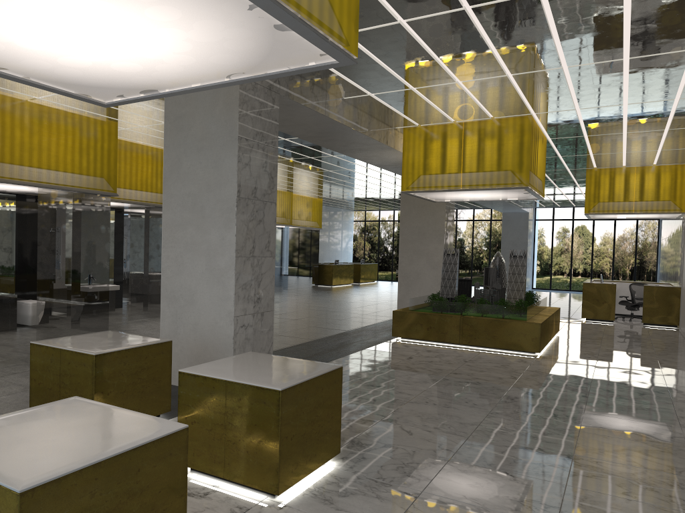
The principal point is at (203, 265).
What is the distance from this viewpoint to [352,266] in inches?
1633

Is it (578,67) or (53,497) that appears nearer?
(53,497)

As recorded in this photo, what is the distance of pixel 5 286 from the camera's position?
1572 cm

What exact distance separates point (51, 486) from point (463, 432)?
661 cm

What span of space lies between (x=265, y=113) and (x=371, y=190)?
929 inches

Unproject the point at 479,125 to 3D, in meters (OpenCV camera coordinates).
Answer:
(7.01, -3.55, 14.47)

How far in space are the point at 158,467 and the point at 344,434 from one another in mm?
4418

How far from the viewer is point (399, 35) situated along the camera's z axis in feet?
29.2

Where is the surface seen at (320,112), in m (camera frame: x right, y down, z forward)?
(2.44, -3.19, 11.92)

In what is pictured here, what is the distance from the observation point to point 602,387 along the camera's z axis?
11.0 metres

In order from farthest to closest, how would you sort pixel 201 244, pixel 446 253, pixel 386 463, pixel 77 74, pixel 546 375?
pixel 446 253 > pixel 546 375 > pixel 201 244 > pixel 386 463 > pixel 77 74

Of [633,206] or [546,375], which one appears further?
[633,206]

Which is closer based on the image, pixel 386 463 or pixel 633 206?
pixel 386 463

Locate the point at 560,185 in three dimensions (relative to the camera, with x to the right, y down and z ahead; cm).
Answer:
(1724, -386, 2754)

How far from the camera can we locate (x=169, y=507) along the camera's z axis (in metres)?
4.22

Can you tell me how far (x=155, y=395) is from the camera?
26.5ft

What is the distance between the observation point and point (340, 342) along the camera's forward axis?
1558 centimetres

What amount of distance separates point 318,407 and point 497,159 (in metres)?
10.9

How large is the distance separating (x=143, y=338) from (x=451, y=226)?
16.8 metres

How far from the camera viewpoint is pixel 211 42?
14.9 ft

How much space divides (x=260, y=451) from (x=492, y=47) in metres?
7.91

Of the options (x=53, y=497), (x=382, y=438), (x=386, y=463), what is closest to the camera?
(x=53, y=497)

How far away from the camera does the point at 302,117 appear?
40.5ft
